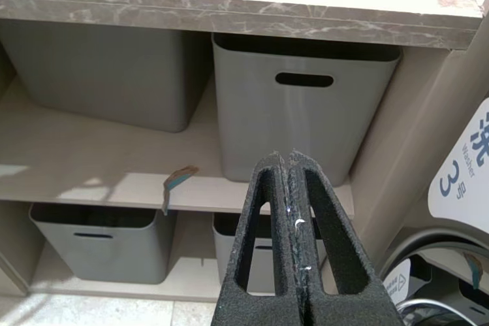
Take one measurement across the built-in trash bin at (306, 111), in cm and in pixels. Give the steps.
Actual size: about 23.0 cm
Edge pixels: (218, 106), (372, 116)
Apparent size = sqrt((372 - 218)^2 + (116 - 106)^2) = 154 px
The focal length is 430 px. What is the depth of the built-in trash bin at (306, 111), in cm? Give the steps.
Distance from the camera = focal length * actual size / apparent size = 430 * 23.0 / 154 = 64.2 cm
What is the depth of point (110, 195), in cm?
76.6
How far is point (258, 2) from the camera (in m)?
0.396
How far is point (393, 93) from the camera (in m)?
0.592
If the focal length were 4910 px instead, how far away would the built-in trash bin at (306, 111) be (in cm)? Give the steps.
Distance from the camera = focal length * actual size / apparent size = 4910 * 23.0 / 154 = 733.3 cm
